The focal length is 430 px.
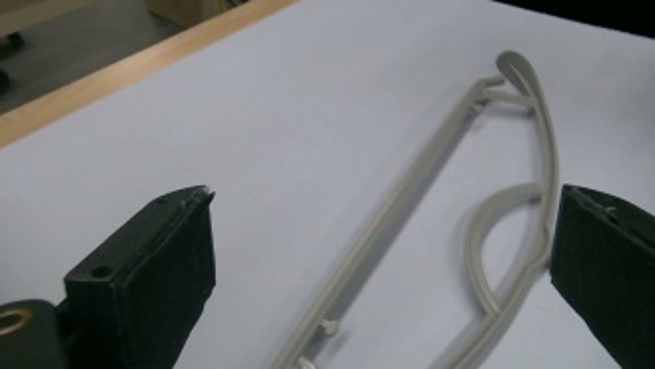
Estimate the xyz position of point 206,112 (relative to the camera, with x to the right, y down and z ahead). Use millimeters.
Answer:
(-112, -67, 403)

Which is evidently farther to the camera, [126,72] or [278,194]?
[126,72]

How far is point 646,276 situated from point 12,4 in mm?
1532

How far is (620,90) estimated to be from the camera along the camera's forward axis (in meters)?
0.39

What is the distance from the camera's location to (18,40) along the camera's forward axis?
71.05 inches

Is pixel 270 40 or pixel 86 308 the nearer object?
pixel 86 308

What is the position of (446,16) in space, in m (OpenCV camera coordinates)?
(0.145, -0.205, 0.522)

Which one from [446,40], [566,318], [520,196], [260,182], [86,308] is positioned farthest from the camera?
[446,40]

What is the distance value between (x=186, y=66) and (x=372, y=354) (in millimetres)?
363

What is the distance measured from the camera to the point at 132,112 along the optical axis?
410 mm

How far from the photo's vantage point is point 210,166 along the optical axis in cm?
35.1

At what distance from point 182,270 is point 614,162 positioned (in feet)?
1.16

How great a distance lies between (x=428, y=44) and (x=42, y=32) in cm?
198.3

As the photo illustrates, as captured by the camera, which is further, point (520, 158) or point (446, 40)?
point (446, 40)

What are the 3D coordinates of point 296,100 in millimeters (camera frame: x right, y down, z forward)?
(-29, -79, 410)

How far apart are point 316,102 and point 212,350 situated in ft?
0.80

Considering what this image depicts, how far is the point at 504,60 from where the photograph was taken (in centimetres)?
41.1

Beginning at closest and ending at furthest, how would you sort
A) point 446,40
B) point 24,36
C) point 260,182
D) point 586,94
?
point 260,182
point 586,94
point 446,40
point 24,36

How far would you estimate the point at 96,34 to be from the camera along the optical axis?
1822 millimetres

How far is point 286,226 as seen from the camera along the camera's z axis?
0.30 meters

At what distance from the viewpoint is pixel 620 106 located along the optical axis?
377 millimetres

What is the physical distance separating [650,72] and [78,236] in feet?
1.71

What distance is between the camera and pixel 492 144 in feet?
1.15
